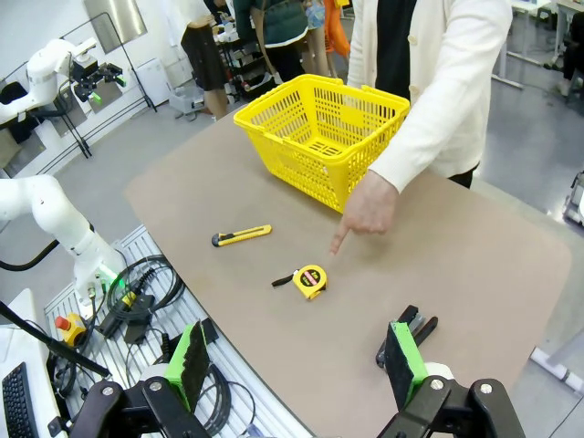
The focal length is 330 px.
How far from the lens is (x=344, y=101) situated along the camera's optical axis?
778 millimetres

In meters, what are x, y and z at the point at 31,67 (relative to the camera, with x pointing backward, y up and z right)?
(-0.641, 0.444, -0.734)

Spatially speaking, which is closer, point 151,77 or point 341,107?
point 341,107

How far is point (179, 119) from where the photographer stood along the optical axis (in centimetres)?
340.9

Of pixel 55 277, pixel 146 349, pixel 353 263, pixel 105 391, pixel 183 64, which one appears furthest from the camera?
pixel 183 64

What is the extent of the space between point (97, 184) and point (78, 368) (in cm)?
271.8

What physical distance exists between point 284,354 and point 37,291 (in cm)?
263.6

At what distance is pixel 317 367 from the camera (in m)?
0.52

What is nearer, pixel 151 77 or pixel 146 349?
pixel 146 349

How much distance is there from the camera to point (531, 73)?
8.885 feet

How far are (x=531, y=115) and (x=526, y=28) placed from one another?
5.582 feet

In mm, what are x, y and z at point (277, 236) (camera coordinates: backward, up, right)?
(-730, -24, -32)

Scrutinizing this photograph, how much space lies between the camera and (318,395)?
1.587 ft

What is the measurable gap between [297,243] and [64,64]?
808 millimetres

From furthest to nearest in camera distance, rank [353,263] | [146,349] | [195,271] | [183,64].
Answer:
[183,64] > [146,349] > [195,271] > [353,263]

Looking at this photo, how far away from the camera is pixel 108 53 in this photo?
3.17 meters

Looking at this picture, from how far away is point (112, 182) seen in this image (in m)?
2.88

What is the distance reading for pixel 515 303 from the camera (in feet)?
1.61

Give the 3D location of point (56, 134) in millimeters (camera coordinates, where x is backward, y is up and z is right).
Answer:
(-3212, 1117, -2891)

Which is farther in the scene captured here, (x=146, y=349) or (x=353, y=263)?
(x=146, y=349)

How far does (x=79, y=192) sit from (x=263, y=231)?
3.15 metres

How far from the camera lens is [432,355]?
480mm

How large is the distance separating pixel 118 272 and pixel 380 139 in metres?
0.85
